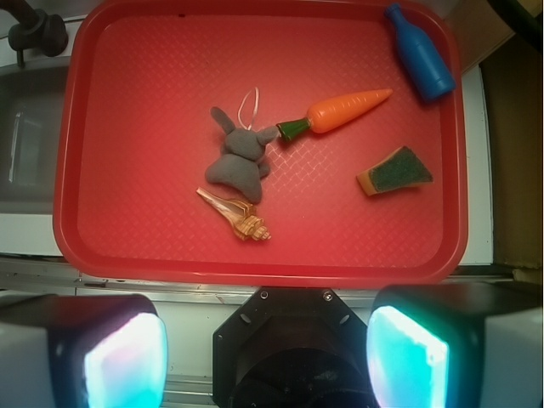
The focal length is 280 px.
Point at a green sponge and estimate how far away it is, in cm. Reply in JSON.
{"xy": [401, 170], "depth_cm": 26.5}
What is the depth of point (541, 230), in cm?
23.8
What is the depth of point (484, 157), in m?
0.292
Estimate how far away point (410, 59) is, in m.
0.278
